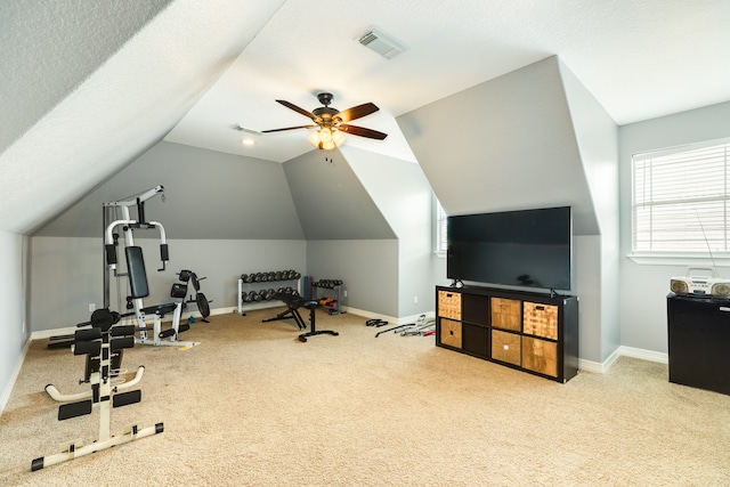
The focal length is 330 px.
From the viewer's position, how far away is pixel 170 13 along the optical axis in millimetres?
1254

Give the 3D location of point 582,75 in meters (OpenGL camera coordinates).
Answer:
(1.90, 1.47, -2.91)

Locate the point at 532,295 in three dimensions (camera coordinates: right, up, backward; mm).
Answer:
(1852, -581, -3686)

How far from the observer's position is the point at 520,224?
3840mm

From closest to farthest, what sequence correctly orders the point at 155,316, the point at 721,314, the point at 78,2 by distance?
the point at 78,2
the point at 721,314
the point at 155,316

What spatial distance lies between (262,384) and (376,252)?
132 inches

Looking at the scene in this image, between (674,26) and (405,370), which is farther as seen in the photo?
(405,370)

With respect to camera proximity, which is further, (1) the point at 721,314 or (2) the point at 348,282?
(2) the point at 348,282

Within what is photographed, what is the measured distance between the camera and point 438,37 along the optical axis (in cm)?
237

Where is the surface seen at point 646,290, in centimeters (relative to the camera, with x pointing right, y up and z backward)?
(335, -56, -396)

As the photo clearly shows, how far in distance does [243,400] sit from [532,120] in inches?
143

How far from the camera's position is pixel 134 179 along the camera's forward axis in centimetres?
511

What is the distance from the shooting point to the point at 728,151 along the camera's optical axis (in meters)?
3.47

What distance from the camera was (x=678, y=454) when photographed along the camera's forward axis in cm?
219

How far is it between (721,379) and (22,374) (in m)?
6.93

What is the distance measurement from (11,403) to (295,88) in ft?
12.4

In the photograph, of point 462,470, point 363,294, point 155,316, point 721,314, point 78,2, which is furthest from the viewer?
point 363,294

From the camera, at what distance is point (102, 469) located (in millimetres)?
2057

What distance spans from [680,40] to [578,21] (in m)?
0.89

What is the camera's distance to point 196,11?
1.40 m

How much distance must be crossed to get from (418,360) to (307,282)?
429cm

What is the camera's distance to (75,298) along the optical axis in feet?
17.2

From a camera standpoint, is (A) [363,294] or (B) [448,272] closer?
(B) [448,272]
